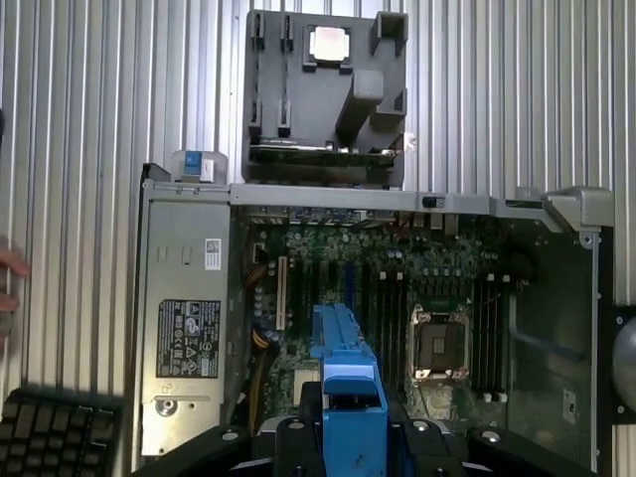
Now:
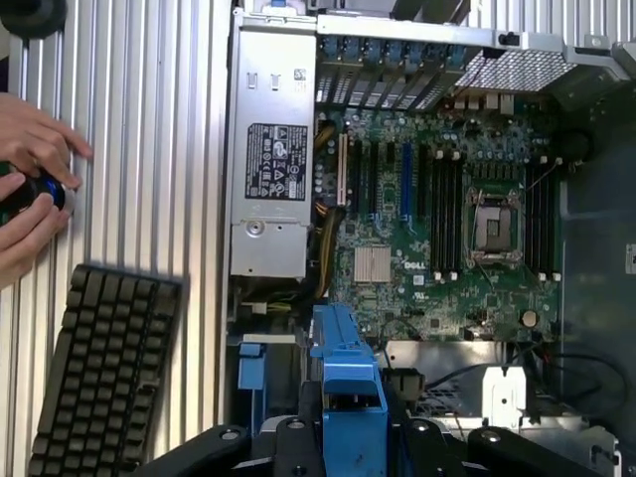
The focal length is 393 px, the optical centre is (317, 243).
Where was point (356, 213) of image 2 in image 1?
[297, 333]
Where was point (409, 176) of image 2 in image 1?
[353, 295]
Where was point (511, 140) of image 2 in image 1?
[459, 254]
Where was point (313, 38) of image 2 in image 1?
[226, 207]
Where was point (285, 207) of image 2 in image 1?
[198, 385]
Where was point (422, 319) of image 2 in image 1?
hidden
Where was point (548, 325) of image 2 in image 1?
hidden
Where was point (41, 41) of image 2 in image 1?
out of view
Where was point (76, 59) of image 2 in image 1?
[13, 175]
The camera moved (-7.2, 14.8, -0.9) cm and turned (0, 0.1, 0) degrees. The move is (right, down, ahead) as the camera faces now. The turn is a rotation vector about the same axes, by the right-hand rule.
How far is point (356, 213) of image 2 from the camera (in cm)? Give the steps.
Same point in image 1: (297, 333)
Lens distortion: small
With the camera's turn undone = (297, 333) rotated by (0, -0.1, 0) degrees = (296, 333)
Shift in y = 333 - 213 = 120 px
Pixels from centre = 333 - 243 = 90 px
Depth = (focal length × move down - pixels from centre × move ahead) / shift = (393 × 14.8 - 90 × (-0.9)) / 120 = (5816.4 - (-81)) / 120 = 5897.4 / 120 = 49.1 cm
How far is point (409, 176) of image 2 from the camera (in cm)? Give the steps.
Same point in image 1: (353, 295)
Lens distortion: small
With the camera's turn undone = (353, 295) rotated by (0, -0.1, 0) degrees = (352, 295)
Shift in y = 295 - 176 = 119 px
Pixels from centre = 295 - 243 = 52 px
Depth = (focal length × move down - pixels from centre × move ahead) / shift = (393 × 14.8 - 52 × (-0.9)) / 119 = (5816.4 - (-46.8)) / 119 = 5863.2 / 119 = 49.3 cm
